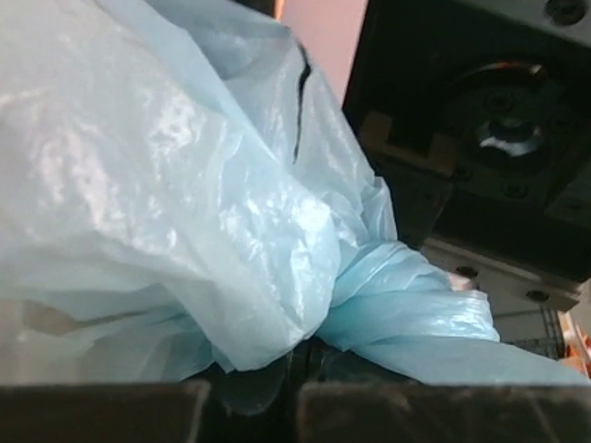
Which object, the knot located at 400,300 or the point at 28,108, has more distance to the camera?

the knot located at 400,300

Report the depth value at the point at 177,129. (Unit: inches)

approx. 3.2 inches

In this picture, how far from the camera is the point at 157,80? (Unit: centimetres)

approx. 8.2 centimetres

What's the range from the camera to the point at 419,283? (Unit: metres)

approx. 0.100 metres

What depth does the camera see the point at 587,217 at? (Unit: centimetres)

approx. 10.7 centimetres

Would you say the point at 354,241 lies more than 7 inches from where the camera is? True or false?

false

